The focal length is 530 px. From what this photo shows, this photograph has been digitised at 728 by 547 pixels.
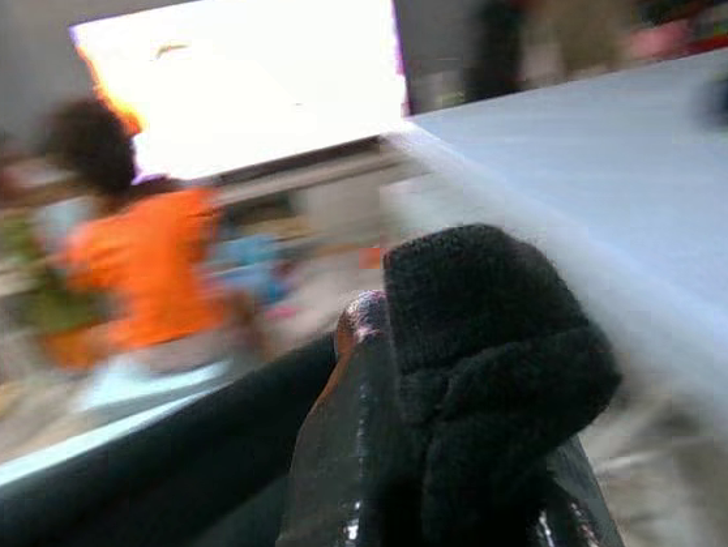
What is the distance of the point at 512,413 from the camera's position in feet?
0.185

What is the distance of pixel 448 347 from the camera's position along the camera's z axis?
0.189 feet

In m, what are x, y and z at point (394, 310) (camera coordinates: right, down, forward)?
(0.004, 0.004, 0.060)

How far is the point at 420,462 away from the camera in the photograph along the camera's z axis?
0.059 meters

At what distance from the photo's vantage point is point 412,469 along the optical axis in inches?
2.36

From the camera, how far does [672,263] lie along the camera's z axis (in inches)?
11.55

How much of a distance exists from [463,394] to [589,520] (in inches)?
0.79

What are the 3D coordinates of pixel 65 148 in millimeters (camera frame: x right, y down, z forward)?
(-597, -251, 1092)

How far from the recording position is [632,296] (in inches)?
11.84

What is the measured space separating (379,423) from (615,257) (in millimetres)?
301

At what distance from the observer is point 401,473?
6.0 centimetres

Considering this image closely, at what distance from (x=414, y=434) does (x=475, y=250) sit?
2.2cm

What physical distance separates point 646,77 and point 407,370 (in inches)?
36.43

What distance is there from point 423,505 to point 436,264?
0.088 feet

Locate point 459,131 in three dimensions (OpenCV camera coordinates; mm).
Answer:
(135, -200, 746)

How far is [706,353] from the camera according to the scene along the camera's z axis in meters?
0.247

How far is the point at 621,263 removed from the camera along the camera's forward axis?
1.032 feet
